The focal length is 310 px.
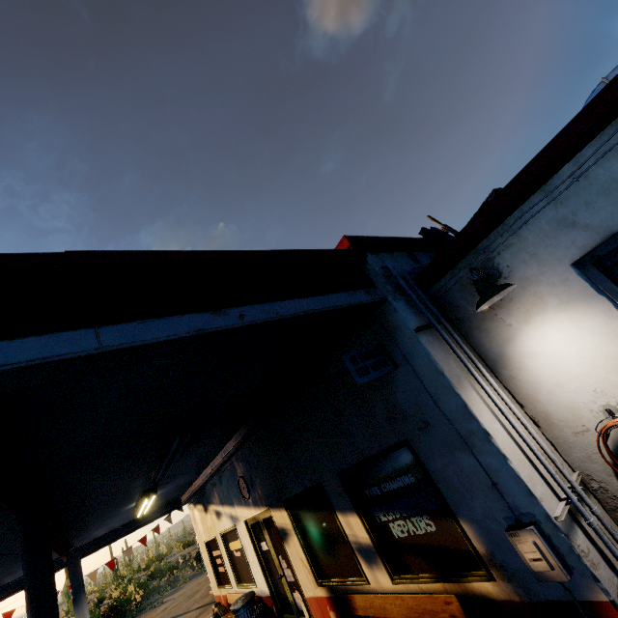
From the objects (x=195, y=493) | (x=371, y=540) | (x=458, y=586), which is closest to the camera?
(x=458, y=586)

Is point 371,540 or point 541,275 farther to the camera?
point 371,540

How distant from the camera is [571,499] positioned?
9.61 feet

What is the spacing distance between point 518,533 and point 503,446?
30.1 inches

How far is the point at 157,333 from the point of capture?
2180 millimetres

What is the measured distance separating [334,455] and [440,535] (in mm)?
1779

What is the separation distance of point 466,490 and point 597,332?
83.1 inches

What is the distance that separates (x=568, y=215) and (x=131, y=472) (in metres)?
7.61

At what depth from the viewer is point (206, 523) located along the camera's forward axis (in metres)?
11.0

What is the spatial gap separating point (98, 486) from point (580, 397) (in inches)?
285

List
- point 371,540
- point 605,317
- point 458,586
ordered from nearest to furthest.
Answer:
point 605,317
point 458,586
point 371,540

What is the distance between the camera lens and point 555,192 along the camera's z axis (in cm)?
318

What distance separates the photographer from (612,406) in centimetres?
306

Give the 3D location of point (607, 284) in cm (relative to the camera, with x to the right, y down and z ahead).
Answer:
(295, -24, 305)

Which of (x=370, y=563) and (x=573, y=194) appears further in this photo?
(x=370, y=563)

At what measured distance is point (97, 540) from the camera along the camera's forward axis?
1074 centimetres

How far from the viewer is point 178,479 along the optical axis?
28.7 ft

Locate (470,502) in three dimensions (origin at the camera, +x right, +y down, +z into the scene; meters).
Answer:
(1.77, 2.11, 3.37)

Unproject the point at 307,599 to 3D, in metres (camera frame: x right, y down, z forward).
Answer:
(-0.03, 5.92, 6.31)

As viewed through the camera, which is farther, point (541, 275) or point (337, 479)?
point (337, 479)

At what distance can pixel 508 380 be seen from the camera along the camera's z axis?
3.75m

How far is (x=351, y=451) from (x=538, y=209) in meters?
3.96

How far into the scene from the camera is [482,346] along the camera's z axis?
393 centimetres
